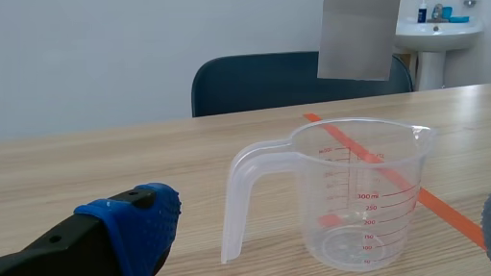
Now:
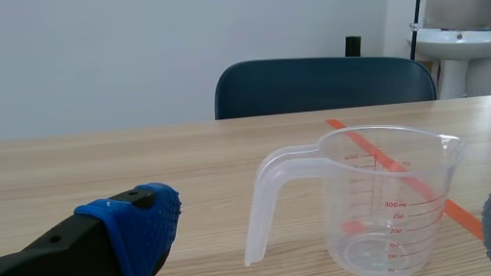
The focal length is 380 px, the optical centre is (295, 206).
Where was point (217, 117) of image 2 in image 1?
[194, 115]
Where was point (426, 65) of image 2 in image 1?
[403, 58]
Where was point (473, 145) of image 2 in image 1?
[448, 135]
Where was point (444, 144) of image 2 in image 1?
[416, 135]
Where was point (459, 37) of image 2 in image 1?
[436, 29]
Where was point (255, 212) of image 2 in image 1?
[228, 208]
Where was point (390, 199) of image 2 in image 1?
[363, 191]
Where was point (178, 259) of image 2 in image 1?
hidden
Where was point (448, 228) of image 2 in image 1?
[423, 218]
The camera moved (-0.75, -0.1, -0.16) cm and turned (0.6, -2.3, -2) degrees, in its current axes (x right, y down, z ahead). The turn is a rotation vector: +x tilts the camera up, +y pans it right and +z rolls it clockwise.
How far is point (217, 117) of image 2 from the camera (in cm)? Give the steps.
Match in image 1: (194, 115)
Lens distortion: small
Without the rotation = (194, 115) rotated by (-0.6, 2.3, 2) degrees = (214, 117)
Shift in x = 214 − 217 = -3 px, too small to triangulate
Depth by eye ≈ 72.4 cm
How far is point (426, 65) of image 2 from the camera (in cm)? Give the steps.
Match in image 1: (403, 58)
Lens distortion: small
Without the rotation = (403, 58) rotated by (-0.6, 2.3, 2) degrees = (424, 65)
Shift in x = 424 − 426 = -2 px, too small to triangulate
Depth by eye ≈ 249.7 cm
